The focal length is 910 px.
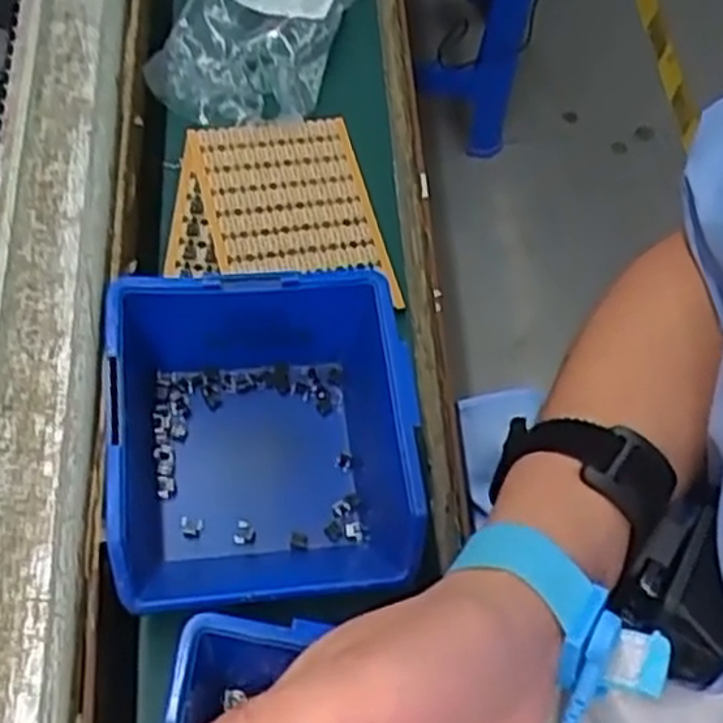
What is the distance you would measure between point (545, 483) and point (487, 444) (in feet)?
0.532

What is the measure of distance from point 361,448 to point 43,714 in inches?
7.13

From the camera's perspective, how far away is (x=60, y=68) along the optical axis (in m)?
0.432

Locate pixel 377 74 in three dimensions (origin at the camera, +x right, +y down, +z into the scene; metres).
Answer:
(0.009, -0.173, 0.549)

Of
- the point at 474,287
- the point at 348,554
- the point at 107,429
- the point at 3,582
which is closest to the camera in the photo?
the point at 3,582

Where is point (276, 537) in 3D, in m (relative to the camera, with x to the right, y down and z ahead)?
(-0.037, 0.077, 0.404)

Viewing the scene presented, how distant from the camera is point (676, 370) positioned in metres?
0.375

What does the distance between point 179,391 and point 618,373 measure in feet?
0.645

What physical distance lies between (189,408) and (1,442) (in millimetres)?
98

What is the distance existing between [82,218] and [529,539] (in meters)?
0.232

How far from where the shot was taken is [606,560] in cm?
32.9

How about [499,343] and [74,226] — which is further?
[499,343]

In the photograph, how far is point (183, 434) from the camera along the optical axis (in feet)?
1.375

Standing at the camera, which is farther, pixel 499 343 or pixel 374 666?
pixel 499 343

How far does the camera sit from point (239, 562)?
1.300 ft

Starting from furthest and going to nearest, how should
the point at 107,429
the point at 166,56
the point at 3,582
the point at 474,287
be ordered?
the point at 474,287
the point at 166,56
the point at 107,429
the point at 3,582

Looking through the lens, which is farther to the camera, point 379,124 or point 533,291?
point 533,291

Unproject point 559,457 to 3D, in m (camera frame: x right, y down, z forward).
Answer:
(0.071, 0.035, 0.328)

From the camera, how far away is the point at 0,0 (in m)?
0.555

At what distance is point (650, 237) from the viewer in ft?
5.152

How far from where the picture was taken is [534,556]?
0.964 ft

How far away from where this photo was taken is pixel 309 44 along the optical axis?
0.531m

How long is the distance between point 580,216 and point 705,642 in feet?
4.187
